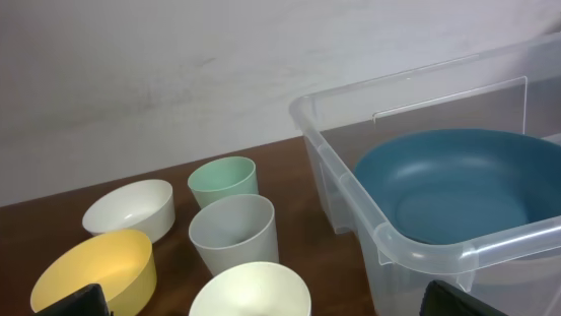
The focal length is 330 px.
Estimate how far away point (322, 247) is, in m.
0.356
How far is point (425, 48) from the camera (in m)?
0.577
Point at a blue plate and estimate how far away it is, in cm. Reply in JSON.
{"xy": [461, 184], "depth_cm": 35.9}
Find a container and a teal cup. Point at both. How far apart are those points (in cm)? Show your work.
Container: at (516, 87), depth ≈ 39.1 cm
Teal cup: at (223, 178), depth ≈ 39.9 cm
Difference across the image ≈ 36.9 cm
Depth difference = 39.9 - 39.1 = 0.8 cm
Total distance = sqrt(difference across the image^2 + depth difference^2) = sqrt(36.9^2 + 0.8^2) = 36.9 cm
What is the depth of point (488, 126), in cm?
41.2
